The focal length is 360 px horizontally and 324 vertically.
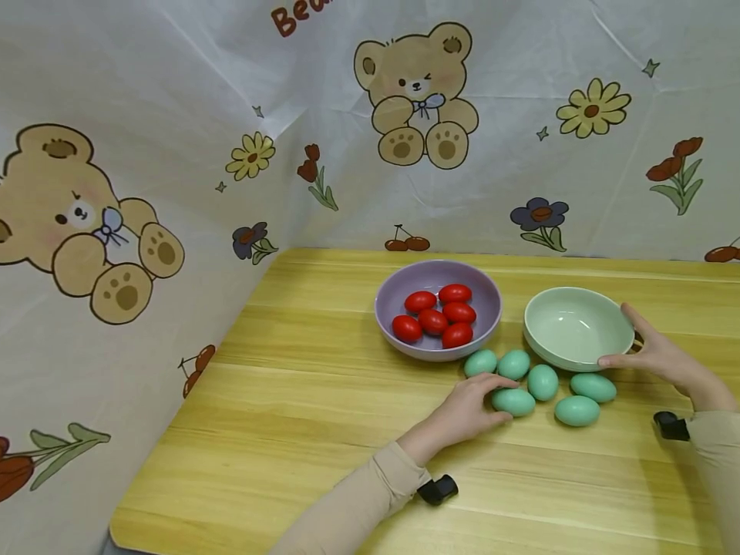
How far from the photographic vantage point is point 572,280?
63.5 centimetres

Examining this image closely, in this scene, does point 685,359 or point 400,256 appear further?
point 400,256

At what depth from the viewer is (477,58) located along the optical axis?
1.576 feet

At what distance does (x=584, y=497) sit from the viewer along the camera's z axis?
407 mm

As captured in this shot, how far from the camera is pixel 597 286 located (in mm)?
612

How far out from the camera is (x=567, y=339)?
0.525 meters

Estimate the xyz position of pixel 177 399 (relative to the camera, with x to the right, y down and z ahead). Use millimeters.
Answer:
(-295, 210, 602)

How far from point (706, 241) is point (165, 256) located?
0.879 meters

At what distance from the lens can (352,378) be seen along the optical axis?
0.593 metres

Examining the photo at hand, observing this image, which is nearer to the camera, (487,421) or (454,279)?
(487,421)

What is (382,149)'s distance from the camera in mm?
606

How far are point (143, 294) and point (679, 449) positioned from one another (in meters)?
0.708

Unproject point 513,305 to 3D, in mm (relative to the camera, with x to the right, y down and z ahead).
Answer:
(256, 56, 618)

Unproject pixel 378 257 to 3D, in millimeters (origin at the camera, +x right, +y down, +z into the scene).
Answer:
(21, -47, 790)

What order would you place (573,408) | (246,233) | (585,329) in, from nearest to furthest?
(573,408), (585,329), (246,233)

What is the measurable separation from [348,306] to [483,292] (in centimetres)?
25.6

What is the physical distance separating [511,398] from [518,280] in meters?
0.268

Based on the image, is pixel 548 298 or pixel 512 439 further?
pixel 548 298

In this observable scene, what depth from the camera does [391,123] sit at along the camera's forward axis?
1.844ft

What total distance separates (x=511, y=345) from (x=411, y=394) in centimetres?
18.6

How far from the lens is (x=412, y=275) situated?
24.75 inches

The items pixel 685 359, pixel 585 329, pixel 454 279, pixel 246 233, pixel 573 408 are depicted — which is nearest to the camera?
pixel 685 359

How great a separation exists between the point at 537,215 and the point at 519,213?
3.1 centimetres
